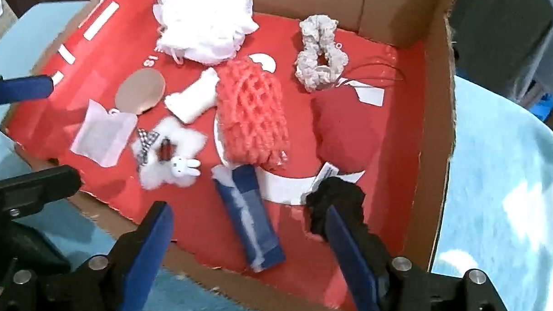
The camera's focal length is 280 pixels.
Before I pick it up, is the rolled blue-and-white cloth wider than 60 mm?

No.

depth from camera for the rolled blue-and-white cloth

About 182 mm.

